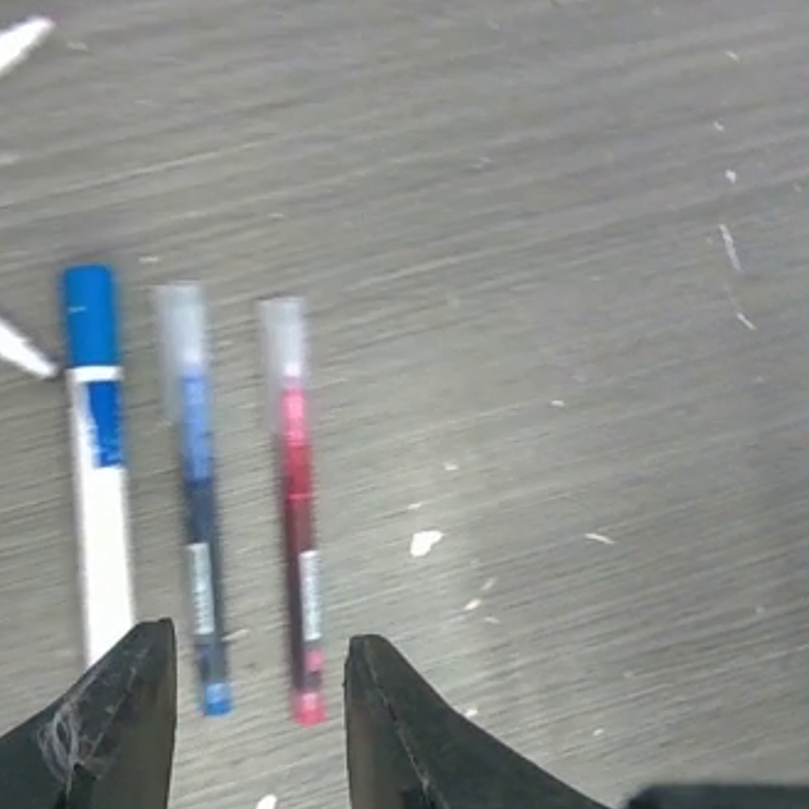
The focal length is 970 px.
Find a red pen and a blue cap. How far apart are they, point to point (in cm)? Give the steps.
Red pen: pixel (281, 315), depth ≈ 31.4 cm
Blue cap: pixel (92, 315), depth ≈ 29.6 cm
Gap in the image plane ≈ 5.9 cm
Depth gap = 31.4 - 29.6 = 1.8 cm
Total distance = sqrt(gap in the image plane^2 + depth gap^2) = sqrt(5.9^2 + 1.8^2) = 6.2 cm
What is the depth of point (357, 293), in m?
0.32
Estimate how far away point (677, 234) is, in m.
0.34
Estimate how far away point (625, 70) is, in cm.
33.1
